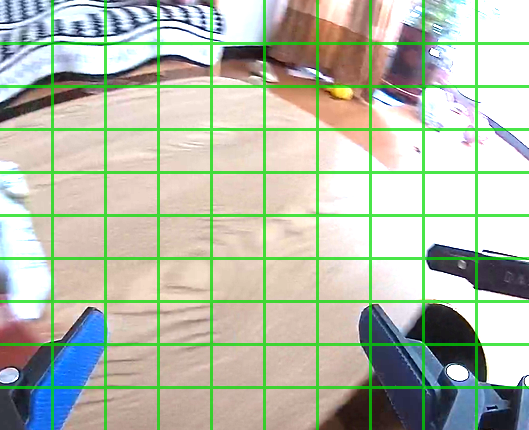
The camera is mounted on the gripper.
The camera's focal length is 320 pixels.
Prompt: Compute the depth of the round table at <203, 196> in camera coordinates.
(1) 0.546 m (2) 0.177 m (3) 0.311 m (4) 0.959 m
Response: (3)

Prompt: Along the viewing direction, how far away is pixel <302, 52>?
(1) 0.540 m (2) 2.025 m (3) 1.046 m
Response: (2)

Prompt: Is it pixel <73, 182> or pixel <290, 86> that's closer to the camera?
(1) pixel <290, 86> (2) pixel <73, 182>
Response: (2)

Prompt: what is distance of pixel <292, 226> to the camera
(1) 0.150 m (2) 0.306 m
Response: (2)

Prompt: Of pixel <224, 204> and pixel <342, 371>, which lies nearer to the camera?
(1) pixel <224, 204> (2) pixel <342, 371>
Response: (2)

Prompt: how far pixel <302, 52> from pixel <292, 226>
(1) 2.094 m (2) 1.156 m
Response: (1)

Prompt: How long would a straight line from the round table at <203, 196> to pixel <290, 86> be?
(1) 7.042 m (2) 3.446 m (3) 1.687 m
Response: (3)

